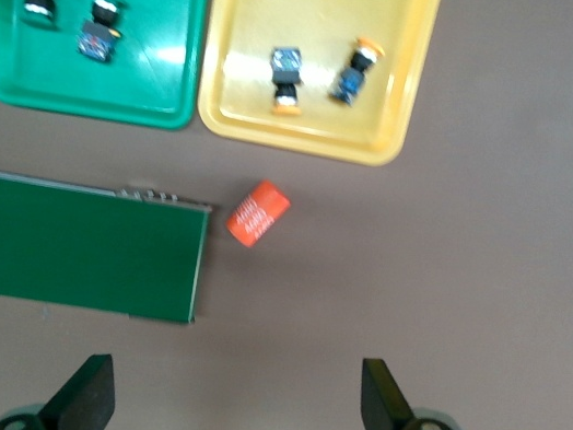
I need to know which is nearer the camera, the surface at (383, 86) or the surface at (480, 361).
The surface at (383, 86).

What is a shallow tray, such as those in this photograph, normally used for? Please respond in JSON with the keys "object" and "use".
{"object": "shallow tray", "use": "holding, sorting or carrying small items"}

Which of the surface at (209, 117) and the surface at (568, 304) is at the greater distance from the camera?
The surface at (568, 304).

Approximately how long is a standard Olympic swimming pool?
Fifty metres.

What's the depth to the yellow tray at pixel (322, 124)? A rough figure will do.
566 mm.

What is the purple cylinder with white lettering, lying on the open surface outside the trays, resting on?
The cylinder with white lettering is orange-red rather than purple, and it rests on a plain greyish-brown surface.

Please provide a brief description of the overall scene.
The photograph looks down on a greyish-brown surface with two shallow trays, one green and one yellow, at the top, each holding small dark and blue items. A dark-green rectangular object extends in from the left, and a small orange-red cylinder lies near its end. Two black gripper fingers are visible at the bottom edge.

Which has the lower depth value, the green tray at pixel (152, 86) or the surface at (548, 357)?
The green tray at pixel (152, 86).

